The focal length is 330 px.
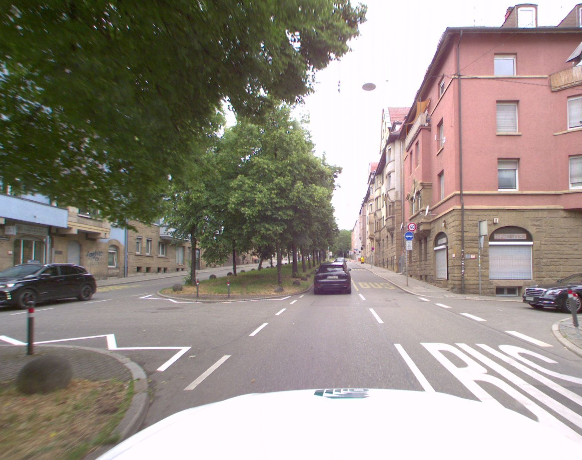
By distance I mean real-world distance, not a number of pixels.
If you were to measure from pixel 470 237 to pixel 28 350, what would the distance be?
1760 centimetres

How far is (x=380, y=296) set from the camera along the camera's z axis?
51.1 feet

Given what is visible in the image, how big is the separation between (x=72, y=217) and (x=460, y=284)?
24771 millimetres

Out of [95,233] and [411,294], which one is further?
[95,233]

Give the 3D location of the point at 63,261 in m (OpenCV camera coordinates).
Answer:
(-14.96, 2.25, 24.67)

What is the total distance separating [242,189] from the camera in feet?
59.7

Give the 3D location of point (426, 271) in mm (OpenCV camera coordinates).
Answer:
(9855, 2933, 22870)

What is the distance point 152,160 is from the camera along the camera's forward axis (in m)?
4.55

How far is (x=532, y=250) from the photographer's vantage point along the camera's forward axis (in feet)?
54.9

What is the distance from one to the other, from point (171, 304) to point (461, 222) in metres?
14.9

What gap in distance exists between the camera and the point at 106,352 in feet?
19.8

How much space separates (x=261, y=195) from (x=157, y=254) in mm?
22982

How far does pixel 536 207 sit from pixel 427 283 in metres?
8.24

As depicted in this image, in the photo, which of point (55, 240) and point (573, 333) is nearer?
point (573, 333)

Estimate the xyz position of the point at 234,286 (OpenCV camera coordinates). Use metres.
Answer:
(-2.95, 3.11, 18.73)

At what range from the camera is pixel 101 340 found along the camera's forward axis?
7.28 m

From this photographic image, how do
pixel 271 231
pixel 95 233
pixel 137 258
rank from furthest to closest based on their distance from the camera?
pixel 137 258, pixel 95 233, pixel 271 231

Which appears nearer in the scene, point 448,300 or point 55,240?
point 448,300

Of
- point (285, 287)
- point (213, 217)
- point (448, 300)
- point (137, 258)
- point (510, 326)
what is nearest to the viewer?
point (510, 326)

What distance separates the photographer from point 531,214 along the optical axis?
16.8 metres

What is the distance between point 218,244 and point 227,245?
0.52m

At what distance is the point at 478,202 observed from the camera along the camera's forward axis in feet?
57.2

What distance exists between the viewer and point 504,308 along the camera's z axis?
36.6 feet
